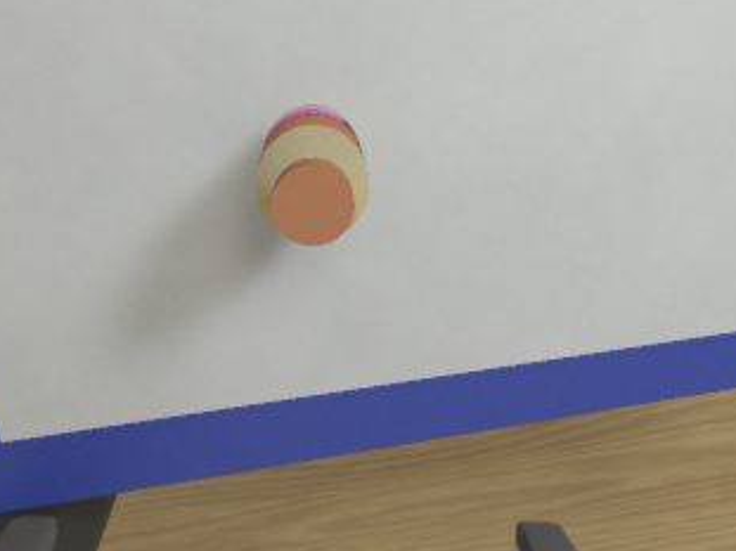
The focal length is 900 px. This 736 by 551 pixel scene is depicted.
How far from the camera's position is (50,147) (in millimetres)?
412

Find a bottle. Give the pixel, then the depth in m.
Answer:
(311, 176), 0.322 m

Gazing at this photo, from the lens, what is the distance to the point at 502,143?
42.6cm

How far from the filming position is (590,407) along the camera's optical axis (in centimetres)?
47.4

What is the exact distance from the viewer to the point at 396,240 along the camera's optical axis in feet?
1.43

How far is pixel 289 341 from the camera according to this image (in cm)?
45.0

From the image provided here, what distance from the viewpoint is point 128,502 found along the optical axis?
1190mm

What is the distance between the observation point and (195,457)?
1.541 feet

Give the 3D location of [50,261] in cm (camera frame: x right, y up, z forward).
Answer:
(-15.4, 0.7, 42.8)

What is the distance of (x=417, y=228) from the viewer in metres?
0.44
